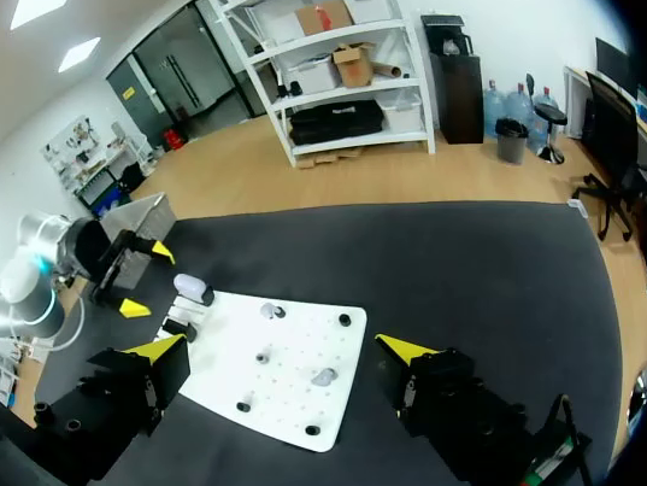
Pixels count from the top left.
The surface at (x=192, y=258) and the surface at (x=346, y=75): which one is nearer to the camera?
The surface at (x=192, y=258)
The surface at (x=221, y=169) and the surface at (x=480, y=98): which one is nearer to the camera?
The surface at (x=480, y=98)
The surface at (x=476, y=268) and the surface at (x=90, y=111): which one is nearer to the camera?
The surface at (x=476, y=268)
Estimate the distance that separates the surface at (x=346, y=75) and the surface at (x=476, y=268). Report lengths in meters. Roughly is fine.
1.6 m
